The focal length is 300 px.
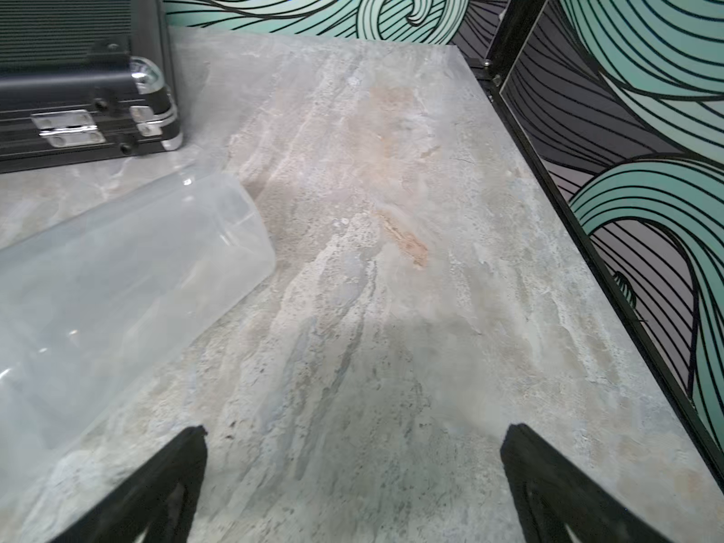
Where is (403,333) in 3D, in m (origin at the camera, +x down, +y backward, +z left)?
(0.039, -0.209, -0.028)

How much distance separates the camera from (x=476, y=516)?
16.7 cm

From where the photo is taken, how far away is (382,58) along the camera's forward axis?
38.8cm

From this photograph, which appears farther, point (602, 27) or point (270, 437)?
point (602, 27)

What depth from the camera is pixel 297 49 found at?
364 mm

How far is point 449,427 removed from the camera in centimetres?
18.5

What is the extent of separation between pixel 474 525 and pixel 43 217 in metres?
0.32

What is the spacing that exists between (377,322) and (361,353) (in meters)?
0.02

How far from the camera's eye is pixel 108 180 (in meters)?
0.22

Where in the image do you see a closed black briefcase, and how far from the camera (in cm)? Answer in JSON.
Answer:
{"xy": [25, 79], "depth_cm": 18.0}

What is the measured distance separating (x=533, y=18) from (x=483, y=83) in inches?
3.36

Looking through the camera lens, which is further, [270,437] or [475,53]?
[475,53]

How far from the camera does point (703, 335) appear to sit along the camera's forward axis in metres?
0.24

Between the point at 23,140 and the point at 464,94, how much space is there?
0.42 m

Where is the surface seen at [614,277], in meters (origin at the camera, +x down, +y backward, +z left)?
(0.005, -0.302, -0.240)

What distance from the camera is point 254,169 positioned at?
0.839 feet

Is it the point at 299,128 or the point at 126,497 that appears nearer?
the point at 126,497

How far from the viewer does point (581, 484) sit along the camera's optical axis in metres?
0.07
